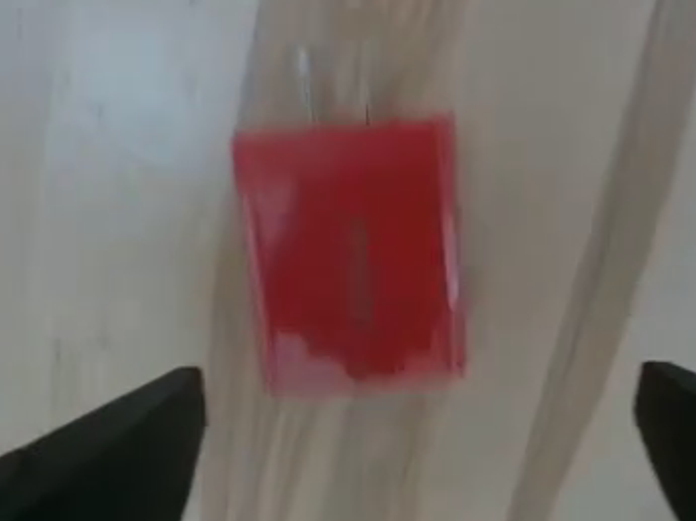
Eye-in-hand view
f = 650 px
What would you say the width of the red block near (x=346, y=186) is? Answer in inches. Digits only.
1.7
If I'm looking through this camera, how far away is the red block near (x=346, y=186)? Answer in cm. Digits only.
13.1
